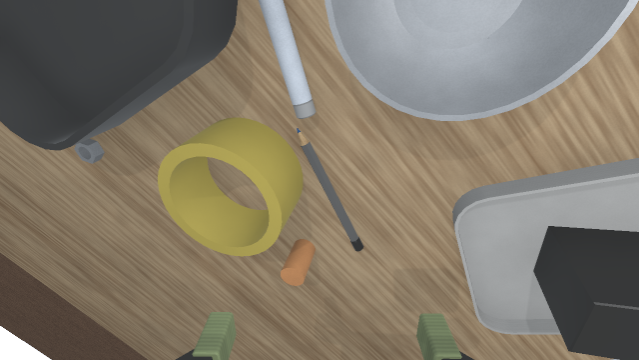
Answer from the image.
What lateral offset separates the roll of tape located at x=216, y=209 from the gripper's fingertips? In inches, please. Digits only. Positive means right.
-3.6
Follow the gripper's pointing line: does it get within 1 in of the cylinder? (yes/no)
No.
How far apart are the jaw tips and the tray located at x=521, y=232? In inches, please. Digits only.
6.4
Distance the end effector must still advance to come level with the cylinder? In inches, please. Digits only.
4.3
